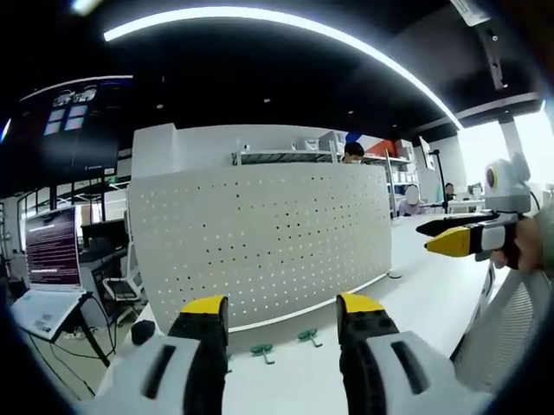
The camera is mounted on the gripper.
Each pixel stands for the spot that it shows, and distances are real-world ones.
From the point at [289, 127] to the point at [235, 182] it is 10 feet.
Looking through the camera, the point at [133, 137] is about 7 feet away.
The distance between the lens and the point at [152, 131] is 7 feet.
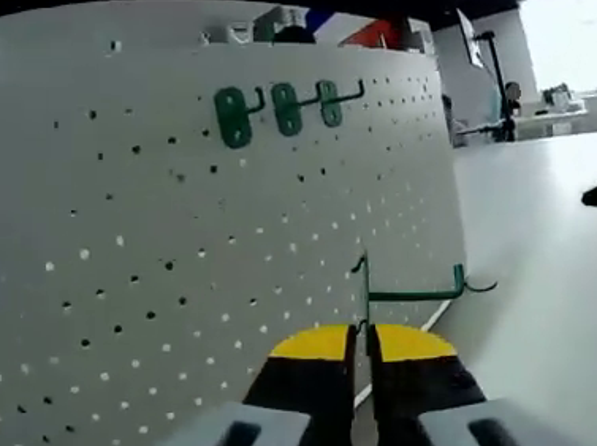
From the point at [208, 5] to the point at [338, 312] it is 10 feet.
Looking through the camera, the point at [209, 13] is about 9 feet away.
The distance between the lens and the point at [208, 5] is 8 feet.
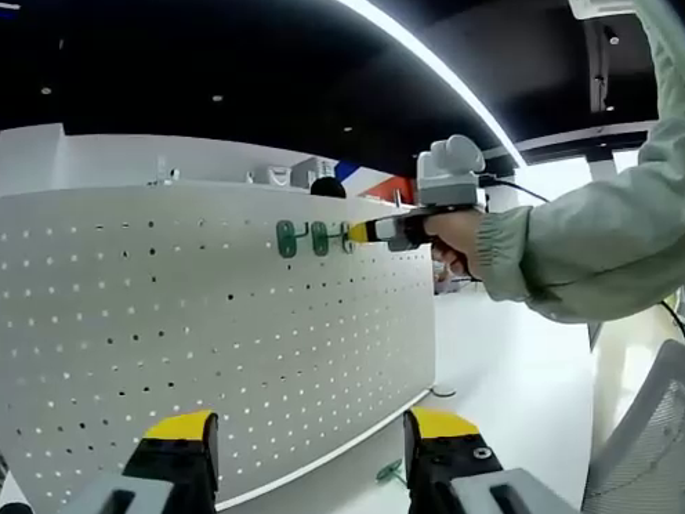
From the point at [279, 344] to the point at [158, 172] it is 9 feet.
Looking through the camera, the point at [158, 172] is about 8 feet away.
The distance between the lens and the point at [257, 430] is 1 foot.
